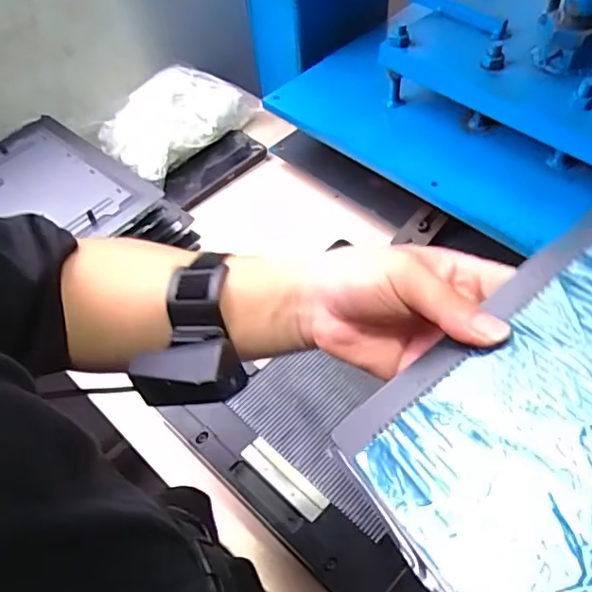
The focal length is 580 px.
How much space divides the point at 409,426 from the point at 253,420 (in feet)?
0.905

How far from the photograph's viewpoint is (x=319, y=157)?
2.563ft

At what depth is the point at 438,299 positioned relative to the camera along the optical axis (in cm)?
29.2

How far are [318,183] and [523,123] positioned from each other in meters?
0.275

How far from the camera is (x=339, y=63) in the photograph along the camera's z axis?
2.501 ft

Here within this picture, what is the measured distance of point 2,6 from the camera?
0.685 m

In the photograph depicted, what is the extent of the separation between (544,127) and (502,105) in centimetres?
5.5

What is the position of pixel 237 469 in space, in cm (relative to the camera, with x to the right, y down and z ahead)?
(-5.1, 15.4, 50.3)

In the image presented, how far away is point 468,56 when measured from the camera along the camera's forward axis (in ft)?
2.123

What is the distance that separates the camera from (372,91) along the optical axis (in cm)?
73.4

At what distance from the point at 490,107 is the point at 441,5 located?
0.488ft

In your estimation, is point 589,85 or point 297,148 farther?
point 297,148

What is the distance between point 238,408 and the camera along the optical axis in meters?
0.539

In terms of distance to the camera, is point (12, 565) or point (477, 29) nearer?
point (12, 565)

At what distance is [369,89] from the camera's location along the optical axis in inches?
28.93

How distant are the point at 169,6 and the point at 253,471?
0.704 meters

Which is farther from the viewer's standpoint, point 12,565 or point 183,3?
point 183,3

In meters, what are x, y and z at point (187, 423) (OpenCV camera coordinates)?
(-0.099, 0.117, 0.524)

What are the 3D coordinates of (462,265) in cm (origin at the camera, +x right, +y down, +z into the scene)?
(9.1, -1.6, 31.5)

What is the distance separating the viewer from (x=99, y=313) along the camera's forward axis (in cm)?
36.6

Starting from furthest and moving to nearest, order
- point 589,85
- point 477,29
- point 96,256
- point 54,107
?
point 54,107 → point 477,29 → point 589,85 → point 96,256

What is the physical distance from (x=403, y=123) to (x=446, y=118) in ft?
0.186

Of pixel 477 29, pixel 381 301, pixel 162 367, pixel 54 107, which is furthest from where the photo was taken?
pixel 54 107
